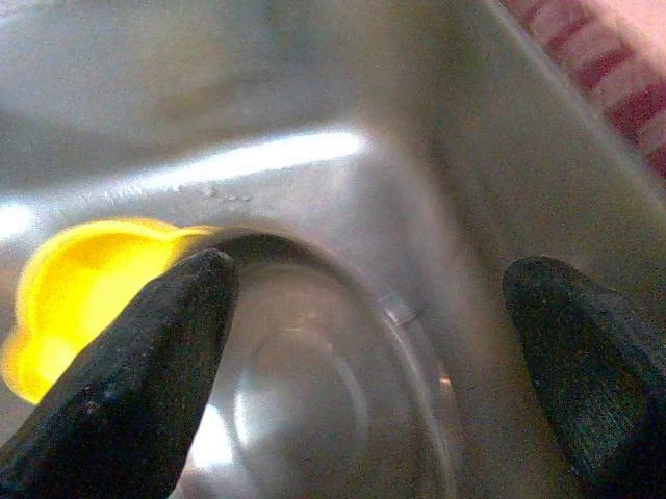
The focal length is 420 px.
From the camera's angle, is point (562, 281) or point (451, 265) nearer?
point (562, 281)

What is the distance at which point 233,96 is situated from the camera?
0.28m

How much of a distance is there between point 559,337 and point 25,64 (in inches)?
11.82

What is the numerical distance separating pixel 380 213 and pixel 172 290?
21.2 cm

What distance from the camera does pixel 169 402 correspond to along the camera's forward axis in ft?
0.21

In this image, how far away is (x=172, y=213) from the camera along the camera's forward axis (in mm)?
309

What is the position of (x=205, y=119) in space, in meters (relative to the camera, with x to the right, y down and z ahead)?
(-0.088, -0.087, 0.288)

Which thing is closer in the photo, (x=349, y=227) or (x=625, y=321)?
(x=625, y=321)

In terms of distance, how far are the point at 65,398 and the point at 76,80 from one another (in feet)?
0.85

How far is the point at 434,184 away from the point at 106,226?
0.595 ft

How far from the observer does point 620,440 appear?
6.2 cm

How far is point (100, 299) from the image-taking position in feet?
0.75

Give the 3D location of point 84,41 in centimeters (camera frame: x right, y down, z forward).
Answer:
(-14.1, -11.6, 23.6)

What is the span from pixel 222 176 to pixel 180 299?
25.3 cm

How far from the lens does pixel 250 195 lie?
0.31m

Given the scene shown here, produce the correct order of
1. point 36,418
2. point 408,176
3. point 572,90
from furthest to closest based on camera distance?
point 408,176
point 572,90
point 36,418

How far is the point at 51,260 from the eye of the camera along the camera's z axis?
216 mm

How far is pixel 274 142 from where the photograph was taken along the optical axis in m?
0.31

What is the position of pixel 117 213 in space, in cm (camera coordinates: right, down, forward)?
(-16.2, -2.3, 31.2)

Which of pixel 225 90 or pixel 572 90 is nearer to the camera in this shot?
pixel 572 90

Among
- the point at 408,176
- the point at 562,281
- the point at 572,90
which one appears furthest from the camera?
the point at 408,176

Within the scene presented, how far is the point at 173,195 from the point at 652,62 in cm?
28.8

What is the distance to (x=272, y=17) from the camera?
0.779ft
